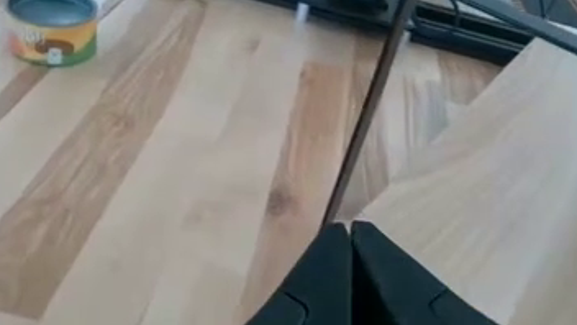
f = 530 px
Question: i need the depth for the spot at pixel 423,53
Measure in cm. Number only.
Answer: 54.7

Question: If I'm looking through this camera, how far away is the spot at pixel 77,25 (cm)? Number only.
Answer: 38.9

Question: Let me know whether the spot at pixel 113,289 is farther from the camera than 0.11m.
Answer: yep

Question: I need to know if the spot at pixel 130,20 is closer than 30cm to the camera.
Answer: nope

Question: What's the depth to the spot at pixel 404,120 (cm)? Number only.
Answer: 44.2

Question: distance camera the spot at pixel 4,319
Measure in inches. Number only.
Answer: 9.5

